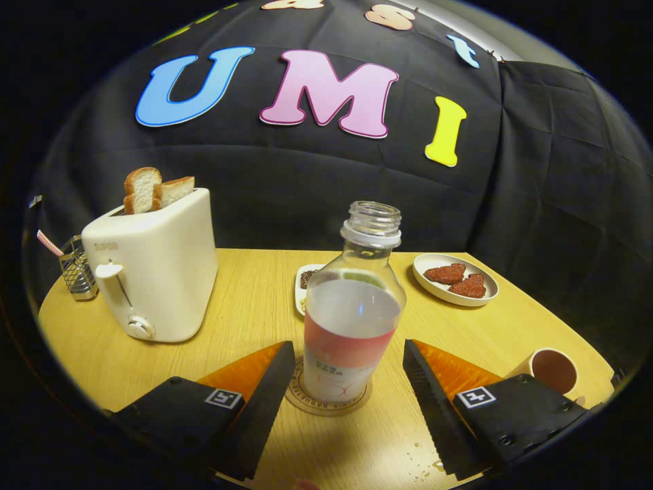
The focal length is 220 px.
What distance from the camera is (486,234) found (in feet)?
2.733

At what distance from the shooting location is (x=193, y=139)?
0.395 meters

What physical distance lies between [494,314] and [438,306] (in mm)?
123

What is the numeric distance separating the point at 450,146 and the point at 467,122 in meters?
0.178

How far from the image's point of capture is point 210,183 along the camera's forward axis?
1.496 feet

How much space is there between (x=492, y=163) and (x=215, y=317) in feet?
3.703

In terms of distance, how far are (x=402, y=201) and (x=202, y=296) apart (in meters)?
0.603

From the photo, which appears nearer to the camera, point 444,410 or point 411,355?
point 444,410

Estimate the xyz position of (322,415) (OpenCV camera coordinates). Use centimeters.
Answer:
(-1.0, 16.6, 13.8)

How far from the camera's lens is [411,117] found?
535 mm

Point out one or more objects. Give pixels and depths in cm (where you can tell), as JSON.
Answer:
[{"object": "clear uncapped bottle", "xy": [351, 320]}, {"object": "wooden table", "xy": [252, 320], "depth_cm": 25.9}, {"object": "tan cup", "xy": [552, 370]}, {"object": "round coaster", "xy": [329, 408], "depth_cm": 14.4}, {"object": "cream toaster", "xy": [153, 269]}, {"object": "small white dish", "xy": [305, 286]}]

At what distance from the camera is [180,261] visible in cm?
18.5

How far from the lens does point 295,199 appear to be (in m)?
0.539

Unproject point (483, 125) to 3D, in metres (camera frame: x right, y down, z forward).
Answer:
(0.625, -0.593, 0.633)

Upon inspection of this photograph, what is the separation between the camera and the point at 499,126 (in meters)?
0.665

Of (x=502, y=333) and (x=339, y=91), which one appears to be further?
(x=339, y=91)

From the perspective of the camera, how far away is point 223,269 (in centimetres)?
37.9

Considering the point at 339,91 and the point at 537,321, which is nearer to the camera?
the point at 537,321
